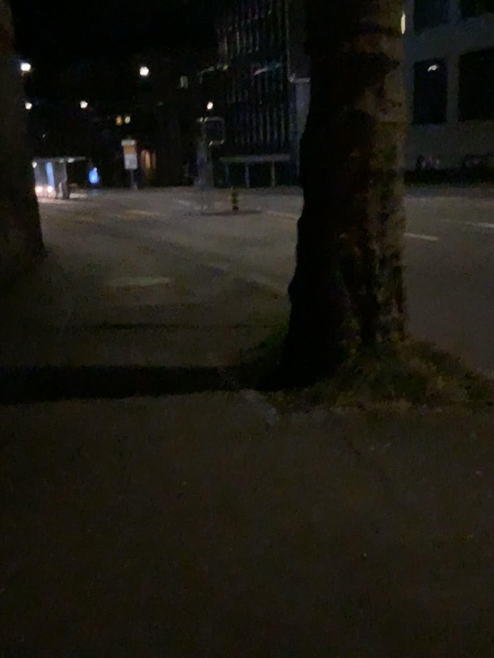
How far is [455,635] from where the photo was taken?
2.45 m

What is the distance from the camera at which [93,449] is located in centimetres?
402

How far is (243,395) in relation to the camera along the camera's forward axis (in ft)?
15.9

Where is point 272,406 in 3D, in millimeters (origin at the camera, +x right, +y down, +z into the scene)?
(152, 464, 4600)

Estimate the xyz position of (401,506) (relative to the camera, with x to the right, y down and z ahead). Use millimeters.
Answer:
(675, 777, 3340)

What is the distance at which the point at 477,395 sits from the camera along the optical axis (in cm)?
469

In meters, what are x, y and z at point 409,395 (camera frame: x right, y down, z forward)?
(0.97, 0.40, 4.59)

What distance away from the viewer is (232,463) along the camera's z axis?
3.82m

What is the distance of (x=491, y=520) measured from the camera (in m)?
3.22

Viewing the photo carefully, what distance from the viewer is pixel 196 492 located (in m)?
3.51

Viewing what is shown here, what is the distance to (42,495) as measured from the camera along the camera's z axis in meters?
3.49

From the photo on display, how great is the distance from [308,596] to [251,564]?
299mm

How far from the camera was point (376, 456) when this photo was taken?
152 inches
